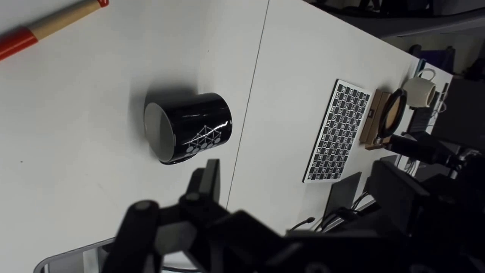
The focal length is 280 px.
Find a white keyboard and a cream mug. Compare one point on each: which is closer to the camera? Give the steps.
White keyboard: at (337, 133), depth ≈ 80.5 cm
Cream mug: at (418, 91), depth ≈ 103.7 cm
Depths: 80.5 < 103.7
Closer: white keyboard
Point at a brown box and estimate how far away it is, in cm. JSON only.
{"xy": [373, 117], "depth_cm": 91.8}
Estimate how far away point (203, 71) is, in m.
0.428
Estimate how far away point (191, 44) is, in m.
0.399
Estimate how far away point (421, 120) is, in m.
1.477
